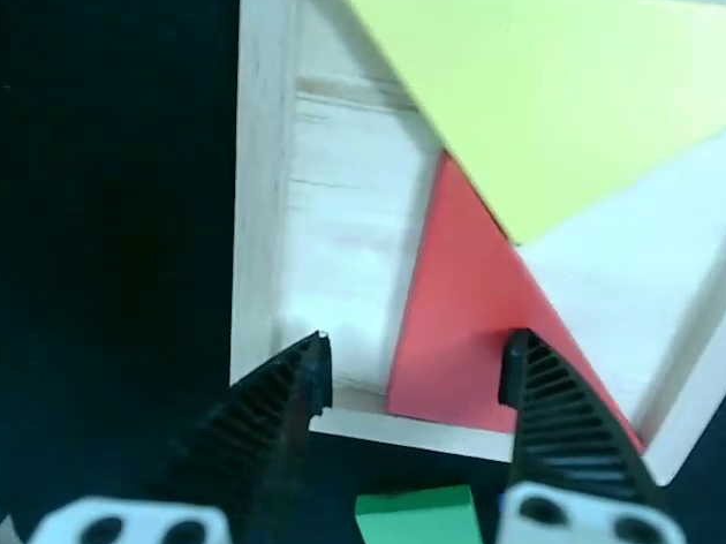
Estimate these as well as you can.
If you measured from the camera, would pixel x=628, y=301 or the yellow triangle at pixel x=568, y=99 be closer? The yellow triangle at pixel x=568, y=99.
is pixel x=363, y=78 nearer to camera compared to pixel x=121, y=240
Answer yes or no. Yes.
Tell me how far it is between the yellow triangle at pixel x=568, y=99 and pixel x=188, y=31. 0.078 m.
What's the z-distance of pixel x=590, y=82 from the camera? 0.102 m.
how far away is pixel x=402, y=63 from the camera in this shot 0.101 m.
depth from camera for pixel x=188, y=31 0.107 m.
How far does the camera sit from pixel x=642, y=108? 0.105 m.
